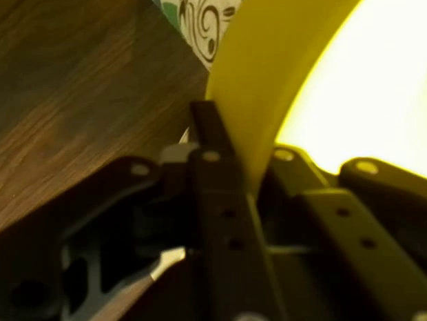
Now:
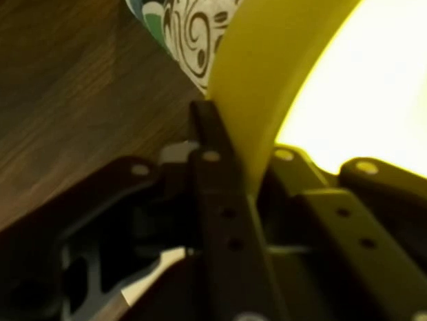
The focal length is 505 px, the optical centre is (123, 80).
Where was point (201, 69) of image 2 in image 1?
[211, 55]
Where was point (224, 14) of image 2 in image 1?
[232, 9]
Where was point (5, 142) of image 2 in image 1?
[36, 113]
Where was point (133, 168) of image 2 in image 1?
on the gripper
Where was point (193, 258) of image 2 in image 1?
on the gripper
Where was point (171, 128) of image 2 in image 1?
[184, 103]
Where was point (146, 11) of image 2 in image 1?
out of view
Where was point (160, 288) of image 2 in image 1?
on the gripper
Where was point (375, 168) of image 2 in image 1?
on the gripper
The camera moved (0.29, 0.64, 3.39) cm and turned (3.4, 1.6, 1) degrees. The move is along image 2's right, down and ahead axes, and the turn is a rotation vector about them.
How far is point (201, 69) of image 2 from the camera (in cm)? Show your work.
Same point in image 1: (211, 55)
Lens distortion: small
Without the rotation = (211, 55) rotated by (-3.4, -1.6, -1) degrees = (196, 84)
Parallax in y = 84 − 69 = 15 px
Pixels from centre = 84 − 80 = 4 px
Depth = (focal length × move down − pixels from centre × move ahead) / parallax = (505 × 0.64 − 4 × 3.39) / 15 = (323.2 − 13.56) / 15 = 309.64 / 15 = 20.6 cm
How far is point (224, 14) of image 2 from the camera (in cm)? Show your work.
Same point in image 1: (232, 9)
Lens distortion: small
Without the rotation = (232, 9) rotated by (-3.4, -1.6, -1) degrees = (216, 38)
Parallax in y = 38 − 14 = 24 px
Pixels from centre = 38 − 80 = -42 px
Depth = (focal length × move down − pixels from centre × move ahead) / parallax = (505 × 0.64 − (-42) × 3.39) / 24 = (323.2 − (-142.38)) / 24 = 465.58 / 24 = 19.4 cm
